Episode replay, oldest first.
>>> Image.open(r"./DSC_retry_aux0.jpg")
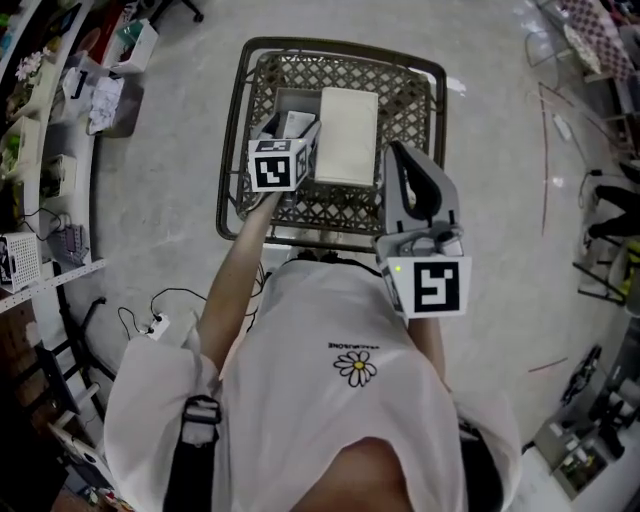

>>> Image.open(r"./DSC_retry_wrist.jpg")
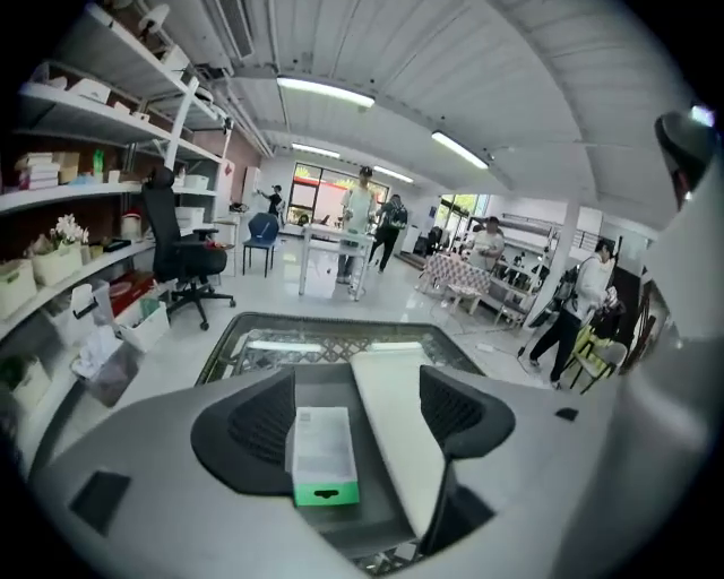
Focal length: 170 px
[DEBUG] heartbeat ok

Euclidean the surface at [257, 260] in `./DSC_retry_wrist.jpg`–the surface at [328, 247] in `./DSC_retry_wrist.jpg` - 1.56 metres
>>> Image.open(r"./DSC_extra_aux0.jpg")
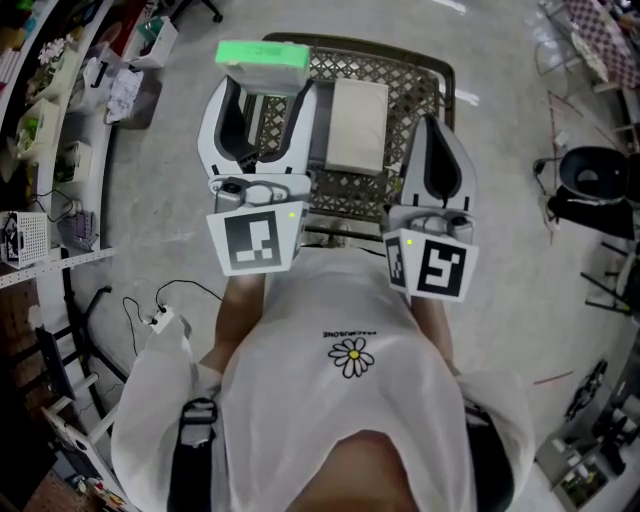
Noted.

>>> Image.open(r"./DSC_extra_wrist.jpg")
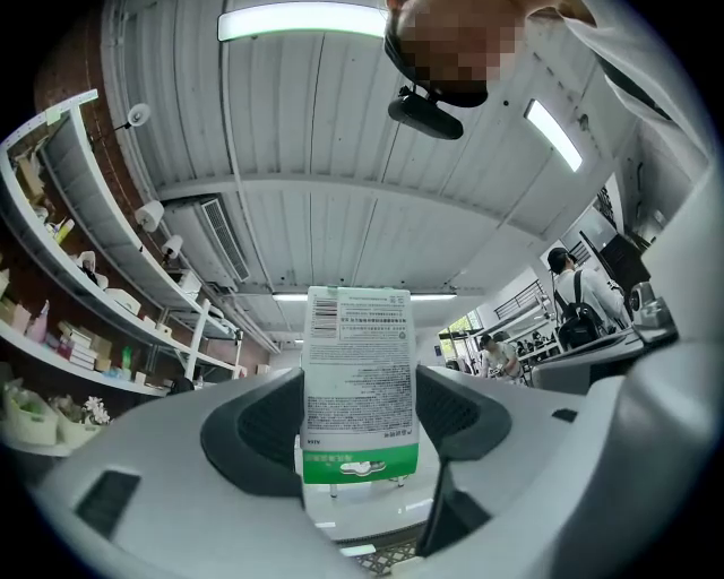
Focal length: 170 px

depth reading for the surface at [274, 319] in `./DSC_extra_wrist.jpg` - 4.24 metres
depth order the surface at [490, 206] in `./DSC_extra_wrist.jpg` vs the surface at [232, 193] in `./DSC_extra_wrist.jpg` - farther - the surface at [490, 206] in `./DSC_extra_wrist.jpg`
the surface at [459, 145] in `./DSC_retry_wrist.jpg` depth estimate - 1.93 metres
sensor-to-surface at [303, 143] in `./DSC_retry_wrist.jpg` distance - 3.67 metres
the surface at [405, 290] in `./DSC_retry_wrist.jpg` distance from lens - 3.11 metres
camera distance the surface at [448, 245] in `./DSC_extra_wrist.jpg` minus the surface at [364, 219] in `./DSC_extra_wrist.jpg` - 0.51 metres
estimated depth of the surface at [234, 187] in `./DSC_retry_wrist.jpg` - 3.41 metres
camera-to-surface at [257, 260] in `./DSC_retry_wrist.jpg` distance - 2.73 metres
